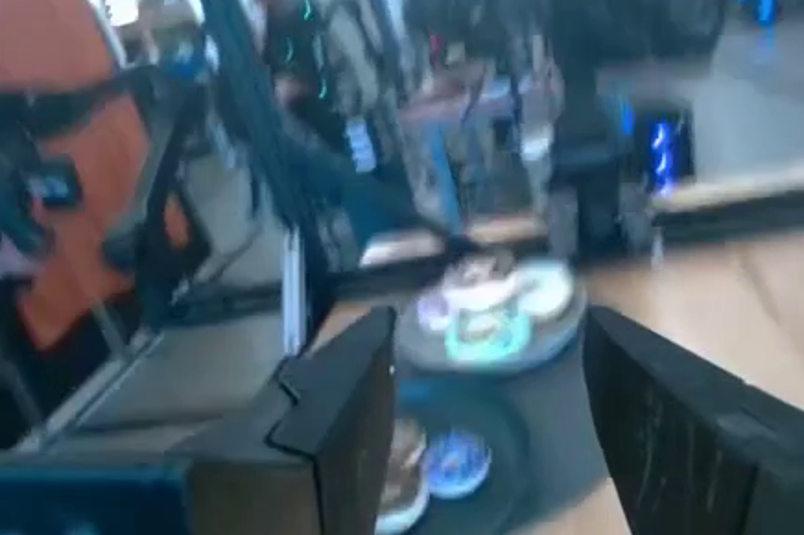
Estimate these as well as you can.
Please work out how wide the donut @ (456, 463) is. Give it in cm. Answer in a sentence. The real width of the donut @ (456, 463) is roughly 4.9 cm.
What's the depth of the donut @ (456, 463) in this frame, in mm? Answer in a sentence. The estimated depth of the donut @ (456, 463) from the camera is 424 mm.
